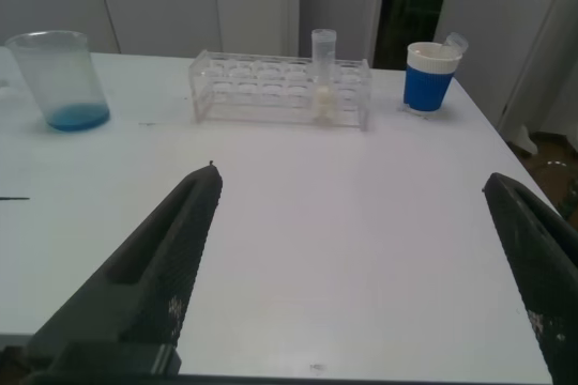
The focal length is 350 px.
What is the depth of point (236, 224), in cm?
33.8
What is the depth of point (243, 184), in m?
0.384
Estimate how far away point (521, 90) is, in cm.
155.7
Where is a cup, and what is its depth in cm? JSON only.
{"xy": [51, 54], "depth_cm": 38.4}
